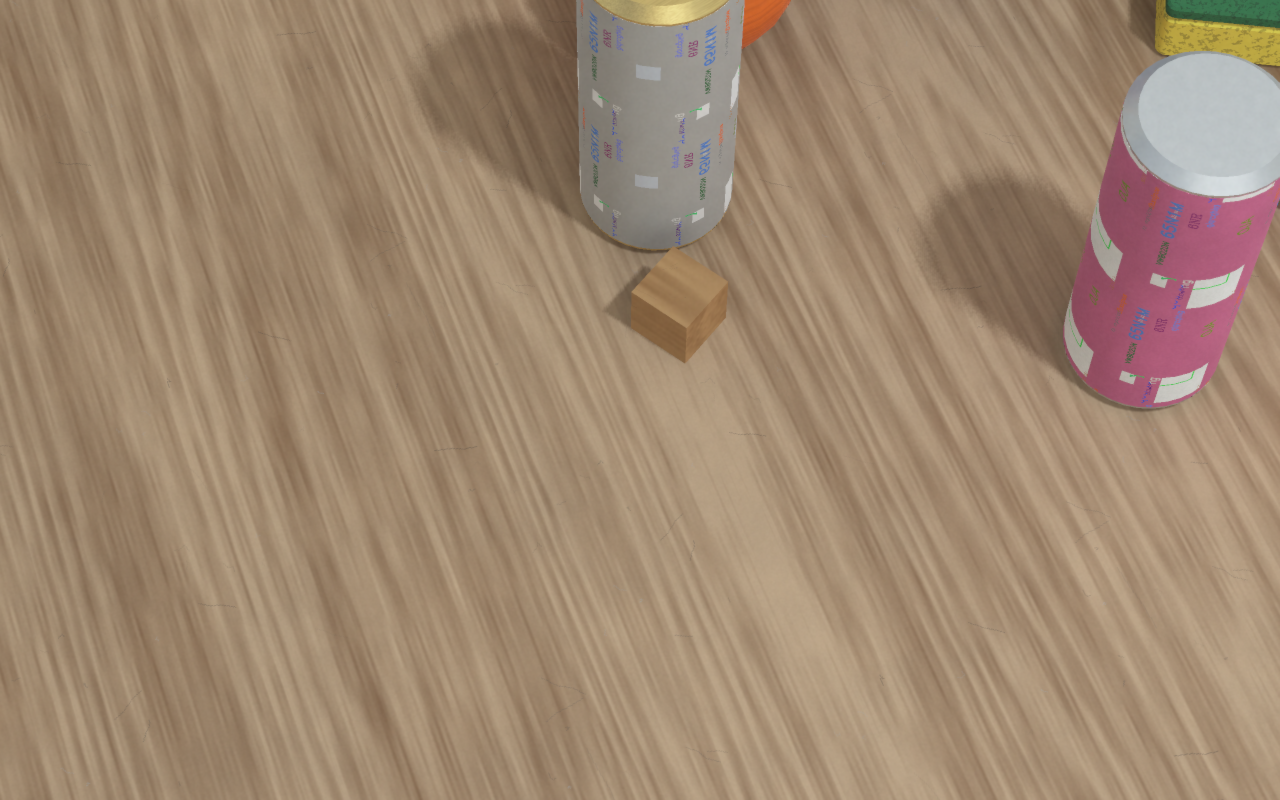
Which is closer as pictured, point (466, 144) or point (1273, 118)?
point (1273, 118)

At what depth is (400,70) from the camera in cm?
98.4

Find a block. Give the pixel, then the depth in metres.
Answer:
(679,304), 0.909 metres

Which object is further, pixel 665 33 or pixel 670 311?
pixel 670 311

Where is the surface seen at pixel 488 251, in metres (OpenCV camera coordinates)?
(-0.052, -0.051, 0.946)

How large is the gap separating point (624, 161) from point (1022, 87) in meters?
0.17

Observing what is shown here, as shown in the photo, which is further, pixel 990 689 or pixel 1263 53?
pixel 1263 53

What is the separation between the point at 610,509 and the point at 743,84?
17.8 cm

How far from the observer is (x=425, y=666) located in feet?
2.85

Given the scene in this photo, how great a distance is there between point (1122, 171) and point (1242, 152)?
0.121ft

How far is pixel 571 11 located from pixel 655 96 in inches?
5.68

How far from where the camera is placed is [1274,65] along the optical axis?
3.234 feet

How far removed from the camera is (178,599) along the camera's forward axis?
879mm

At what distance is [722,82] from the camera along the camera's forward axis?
87.3 cm

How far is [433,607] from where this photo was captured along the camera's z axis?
0.88 meters

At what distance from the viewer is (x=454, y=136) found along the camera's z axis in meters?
0.97

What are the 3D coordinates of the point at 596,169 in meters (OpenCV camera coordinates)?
(-0.015, -0.077, 0.916)

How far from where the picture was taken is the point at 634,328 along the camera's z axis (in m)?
0.93
